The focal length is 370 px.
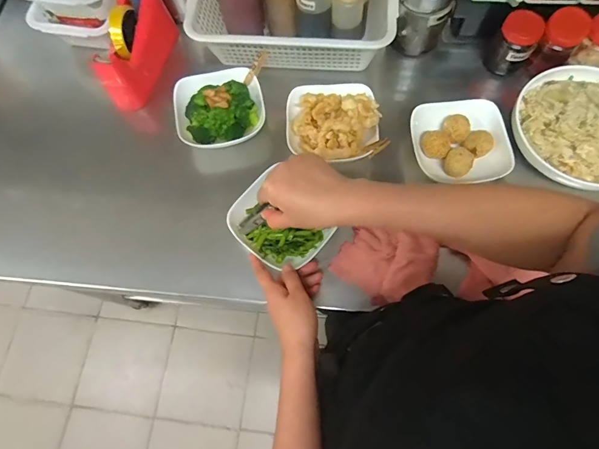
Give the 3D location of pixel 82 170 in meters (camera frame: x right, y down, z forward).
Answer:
(-0.518, -0.128, 0.890)

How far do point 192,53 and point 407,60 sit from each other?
46.2cm

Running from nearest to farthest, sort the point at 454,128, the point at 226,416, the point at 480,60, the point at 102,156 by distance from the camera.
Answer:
the point at 454,128 → the point at 480,60 → the point at 102,156 → the point at 226,416

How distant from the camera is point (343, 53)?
634 millimetres

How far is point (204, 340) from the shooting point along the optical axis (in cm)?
130.8

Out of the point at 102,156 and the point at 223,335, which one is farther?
the point at 223,335

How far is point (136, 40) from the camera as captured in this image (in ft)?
2.123

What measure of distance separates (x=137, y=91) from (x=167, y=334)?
913mm

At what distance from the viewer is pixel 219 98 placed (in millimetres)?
606

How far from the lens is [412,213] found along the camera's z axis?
1.163ft

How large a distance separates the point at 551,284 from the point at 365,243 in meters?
0.344

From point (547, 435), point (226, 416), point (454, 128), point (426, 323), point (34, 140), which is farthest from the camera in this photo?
point (226, 416)

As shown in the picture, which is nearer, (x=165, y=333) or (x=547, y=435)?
(x=547, y=435)

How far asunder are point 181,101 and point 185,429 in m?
1.109

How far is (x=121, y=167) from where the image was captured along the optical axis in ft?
3.077

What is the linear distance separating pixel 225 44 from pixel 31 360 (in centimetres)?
143.5

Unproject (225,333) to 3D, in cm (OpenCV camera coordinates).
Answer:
(-26.0, 38.4, 131.0)

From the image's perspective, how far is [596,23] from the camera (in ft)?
1.921

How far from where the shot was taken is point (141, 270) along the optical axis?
95.4cm

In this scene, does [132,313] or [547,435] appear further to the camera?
[132,313]

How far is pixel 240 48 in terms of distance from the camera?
63.4cm

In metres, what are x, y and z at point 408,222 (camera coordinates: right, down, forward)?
(0.107, -0.002, 0.357)

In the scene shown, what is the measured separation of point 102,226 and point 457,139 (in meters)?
0.821
